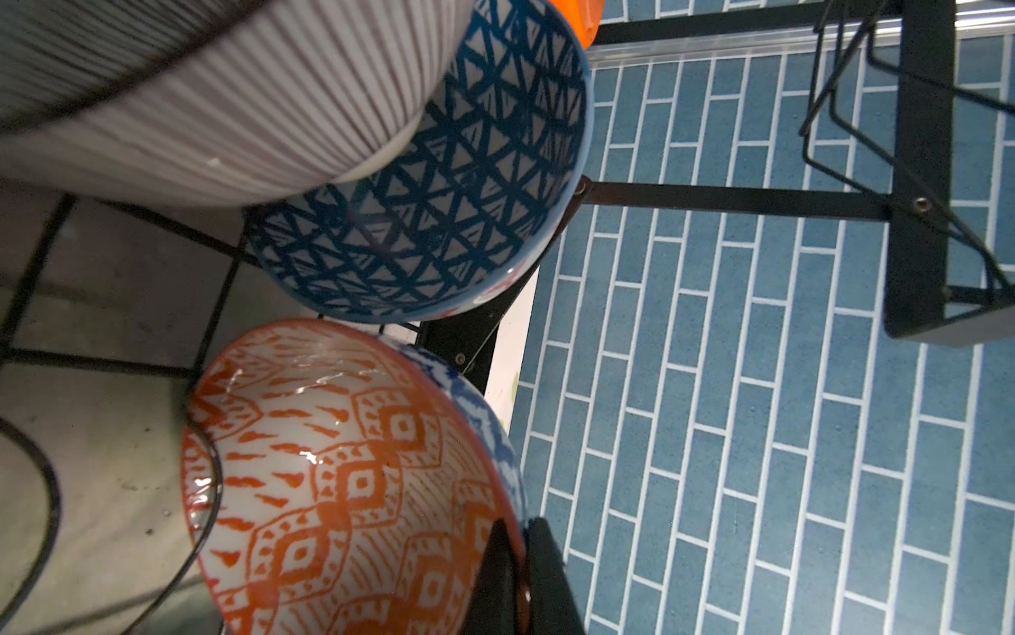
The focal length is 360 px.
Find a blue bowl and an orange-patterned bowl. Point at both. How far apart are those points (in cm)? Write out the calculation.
Blue bowl: at (403, 245), depth ≈ 15.3 cm
Orange-patterned bowl: at (365, 497), depth ≈ 13.7 cm
Difference in the image plane ≈ 9.4 cm
Depth difference = 15.3 - 13.7 = 1.6 cm
Distance = √(difference in the image plane² + depth difference²) = √(9.4² + 1.6²) = 9.5 cm
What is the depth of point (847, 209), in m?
0.15
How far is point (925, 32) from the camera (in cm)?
15.3
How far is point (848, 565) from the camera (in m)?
0.37
